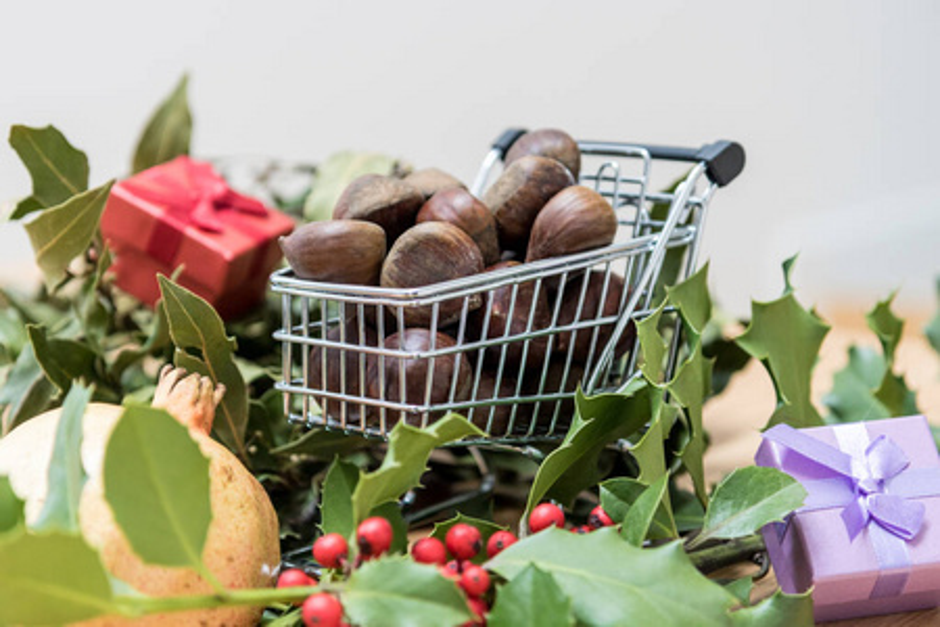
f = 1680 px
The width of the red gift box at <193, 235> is 4.8 centimetres.
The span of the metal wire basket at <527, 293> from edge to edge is 7.5 centimetres.
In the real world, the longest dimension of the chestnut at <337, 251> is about 2.7 centimetres.
